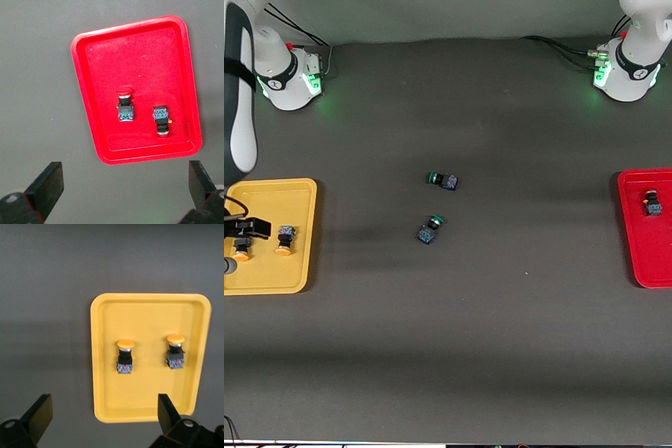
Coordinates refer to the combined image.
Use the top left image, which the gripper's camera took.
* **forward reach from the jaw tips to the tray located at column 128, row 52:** 36 cm
